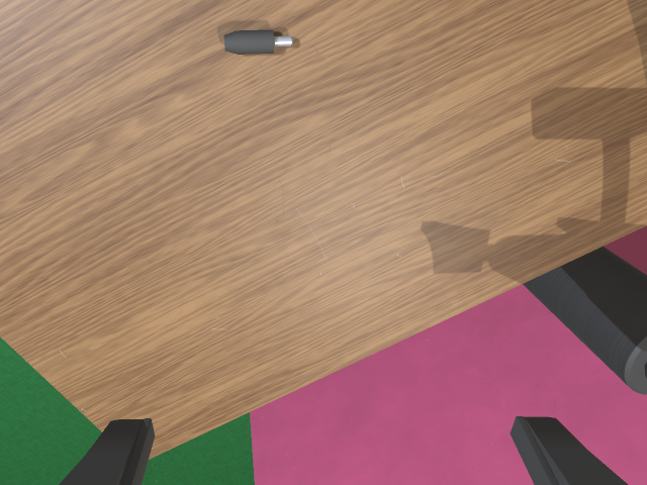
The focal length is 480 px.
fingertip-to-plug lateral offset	left 28 millimeters
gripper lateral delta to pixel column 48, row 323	left 182 millimeters
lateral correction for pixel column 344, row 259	right
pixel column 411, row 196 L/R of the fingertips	right
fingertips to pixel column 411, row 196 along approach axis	235 millimeters
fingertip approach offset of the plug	214 millimeters
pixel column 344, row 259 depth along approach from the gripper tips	227 millimeters
